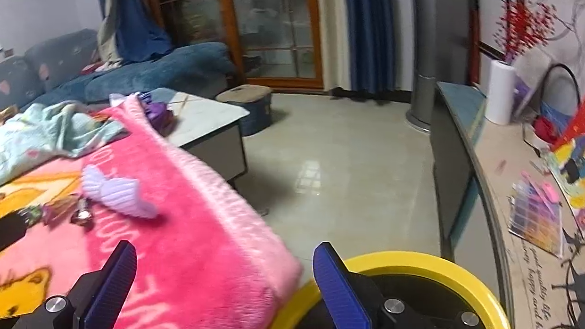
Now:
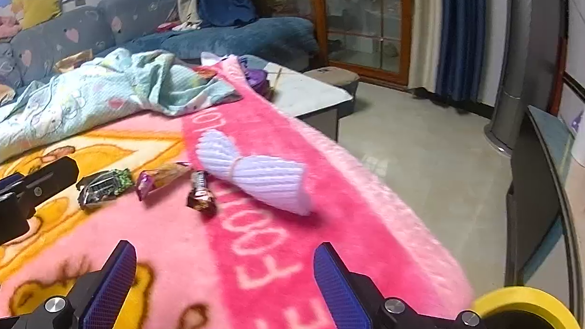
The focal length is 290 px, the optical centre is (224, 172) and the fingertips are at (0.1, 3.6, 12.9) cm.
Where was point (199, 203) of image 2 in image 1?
[78, 221]
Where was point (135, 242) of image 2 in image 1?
[41, 254]
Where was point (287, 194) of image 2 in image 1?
[128, 203]
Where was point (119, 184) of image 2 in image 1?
[32, 216]
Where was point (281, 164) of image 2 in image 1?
[125, 181]
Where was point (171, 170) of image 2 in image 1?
[65, 200]
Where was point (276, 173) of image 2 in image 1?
[121, 189]
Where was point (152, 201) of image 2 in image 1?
[54, 224]
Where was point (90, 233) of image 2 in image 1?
[14, 254]
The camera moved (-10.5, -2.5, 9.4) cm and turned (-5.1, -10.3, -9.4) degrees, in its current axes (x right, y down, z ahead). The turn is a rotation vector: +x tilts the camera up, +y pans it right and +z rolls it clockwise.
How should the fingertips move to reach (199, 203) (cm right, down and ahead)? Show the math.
Same point in image 1: (78, 221)
Lens distortion: too large to triangulate
Estimated depth ≈ 27.5 cm
Right of the camera = (x - centre x) * depth / focal length = (199 - 224) * 27.5 / 290 = -2.4 cm
Down from the camera = (y - centre y) * depth / focal length = (203 - 172) * 27.5 / 290 = 2.9 cm
Offset = (right, down, depth) - fingertips = (-2.4, 2.9, 27.5) - (0.1, 3.6, 12.9) = (-2.5, -0.7, 14.6) cm
If I closed now, would that point be between the fingertips? no
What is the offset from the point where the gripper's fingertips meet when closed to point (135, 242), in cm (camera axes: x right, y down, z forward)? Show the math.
Same point in image 1: (41, 254)
Lens distortion: too large to triangulate
Estimated depth ≈ 26.4 cm
Right of the camera ≈ -8.6 cm
Down from the camera ≈ 6.7 cm
Offset = (right, down, depth) - fingertips = (-8.6, 6.7, 26.4) - (0.1, 3.6, 12.9) = (-8.7, 3.1, 13.5) cm
If I closed now, would that point be between the fingertips? no
